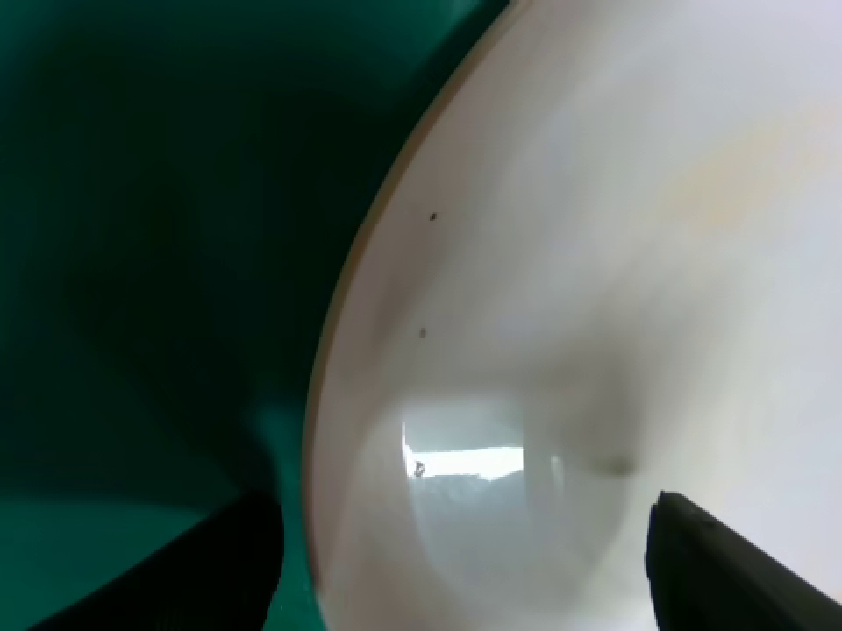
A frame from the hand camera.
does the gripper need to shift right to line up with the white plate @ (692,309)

Yes

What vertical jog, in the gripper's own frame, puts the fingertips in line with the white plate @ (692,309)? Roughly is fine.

Up by 3 cm

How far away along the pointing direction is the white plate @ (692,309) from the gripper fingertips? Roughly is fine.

Around 2 cm

